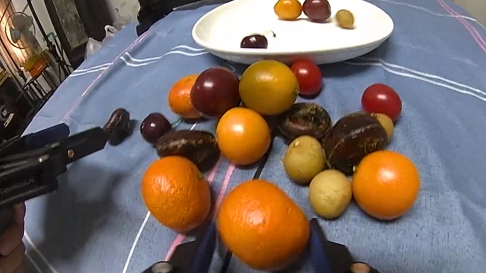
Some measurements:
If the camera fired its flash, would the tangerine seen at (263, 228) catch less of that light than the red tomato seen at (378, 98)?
no
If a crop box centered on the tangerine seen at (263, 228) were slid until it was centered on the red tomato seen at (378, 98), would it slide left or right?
right
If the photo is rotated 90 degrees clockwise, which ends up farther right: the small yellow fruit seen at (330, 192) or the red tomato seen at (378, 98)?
the red tomato
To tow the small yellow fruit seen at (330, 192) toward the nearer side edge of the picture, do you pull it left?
no
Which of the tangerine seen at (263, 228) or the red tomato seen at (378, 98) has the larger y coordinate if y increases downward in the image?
the tangerine
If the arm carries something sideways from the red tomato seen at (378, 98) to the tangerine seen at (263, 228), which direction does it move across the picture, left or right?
left
